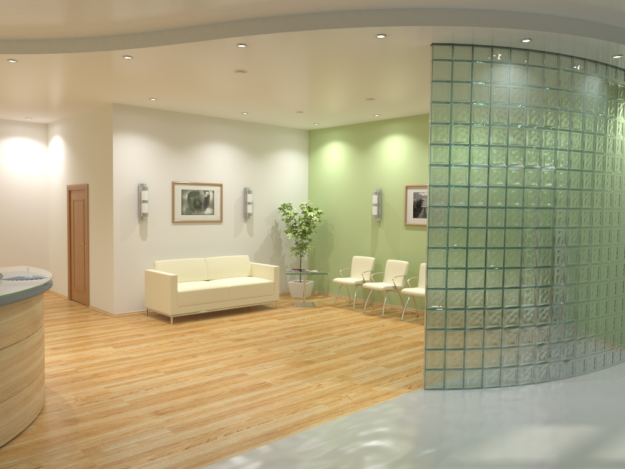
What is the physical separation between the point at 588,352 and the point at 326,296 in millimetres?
5581

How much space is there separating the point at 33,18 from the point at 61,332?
4.26m

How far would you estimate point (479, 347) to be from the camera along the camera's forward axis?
536 cm

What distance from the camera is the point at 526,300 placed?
547 centimetres

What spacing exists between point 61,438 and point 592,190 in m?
5.57

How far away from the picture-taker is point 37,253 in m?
10.7

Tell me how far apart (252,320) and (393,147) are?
12.7 ft

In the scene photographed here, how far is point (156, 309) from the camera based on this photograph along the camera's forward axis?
839 cm

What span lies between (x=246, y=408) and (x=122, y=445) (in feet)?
3.69

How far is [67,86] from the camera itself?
23.8 feet

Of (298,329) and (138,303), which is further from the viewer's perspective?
(138,303)

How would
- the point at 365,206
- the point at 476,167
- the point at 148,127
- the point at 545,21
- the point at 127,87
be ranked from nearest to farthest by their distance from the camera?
the point at 545,21 < the point at 476,167 < the point at 127,87 < the point at 148,127 < the point at 365,206

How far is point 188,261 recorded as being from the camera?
9038mm

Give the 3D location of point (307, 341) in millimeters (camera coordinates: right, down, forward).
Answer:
(-69, 1417, 7202)

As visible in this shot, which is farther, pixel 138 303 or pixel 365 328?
pixel 138 303

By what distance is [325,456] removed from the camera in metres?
3.88

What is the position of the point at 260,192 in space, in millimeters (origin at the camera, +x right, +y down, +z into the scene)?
(-1002, -803, 10390)

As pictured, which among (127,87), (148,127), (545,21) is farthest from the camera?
(148,127)

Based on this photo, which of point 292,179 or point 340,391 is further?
point 292,179

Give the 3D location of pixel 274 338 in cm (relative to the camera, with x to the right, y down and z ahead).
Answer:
(-51, 141, 731)

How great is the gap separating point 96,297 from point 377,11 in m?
6.77

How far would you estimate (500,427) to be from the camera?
14.6ft

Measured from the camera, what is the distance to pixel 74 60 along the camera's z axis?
19.5ft
